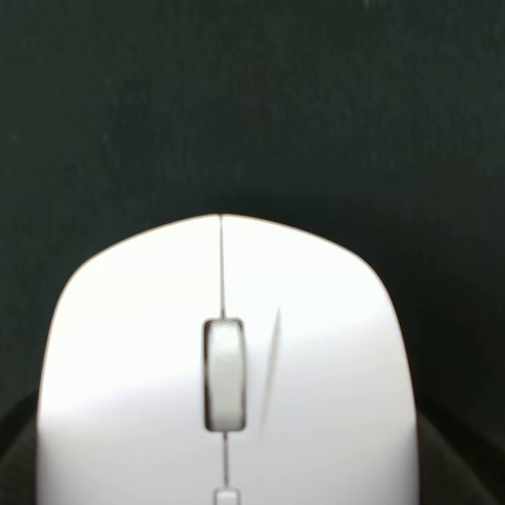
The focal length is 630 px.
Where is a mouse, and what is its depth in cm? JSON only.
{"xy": [226, 367], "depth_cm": 9.2}
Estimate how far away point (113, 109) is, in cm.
10.9
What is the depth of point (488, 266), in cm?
11.4
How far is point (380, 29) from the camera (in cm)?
10.6
